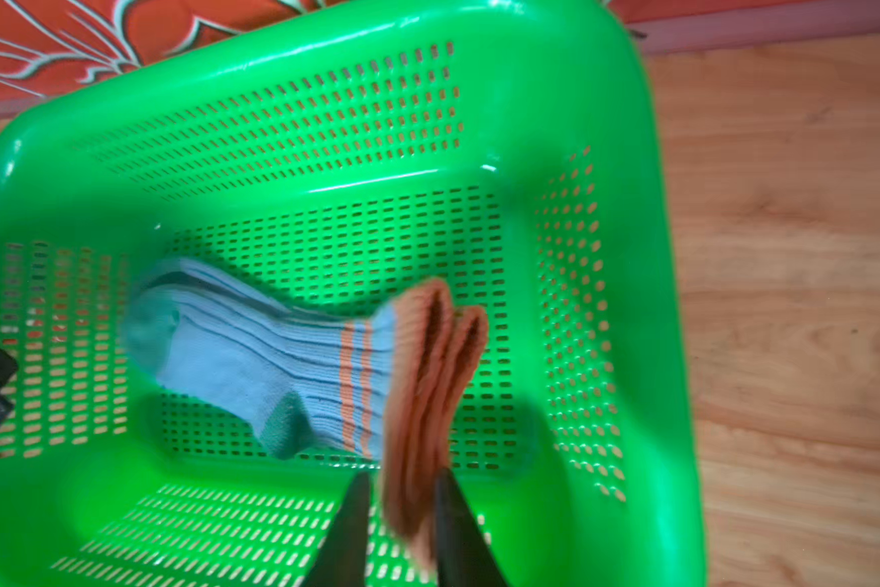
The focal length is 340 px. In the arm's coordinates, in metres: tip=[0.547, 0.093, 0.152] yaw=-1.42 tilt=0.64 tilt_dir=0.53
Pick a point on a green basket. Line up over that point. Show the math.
Green basket: at (372, 146)
Spot straight below the gripper: (459, 408)
Error right in the image ≈ -0.049 m
Error up in the image ≈ 0.154 m
Image right, in the arm's axes = (cos(yaw), sin(yaw)) = (cos(-1.42), sin(-1.42)) = (0.150, -0.989)
Image up, in the arm's axes = (-sin(yaw), cos(yaw)) = (0.989, 0.150)
Move = error right × image right + error up × image up = -0.049 × (0.150, -0.989) + 0.154 × (0.989, 0.150) = (0.145, 0.072) m
Goal = tip + move = (0.547, 0.093) + (0.145, 0.072) = (0.692, 0.165) m
Length of the move = √(0.145² + 0.072²) = 0.162 m
Lined up before moving (within 0.02 m)? 0.162 ≥ 0.02, so no
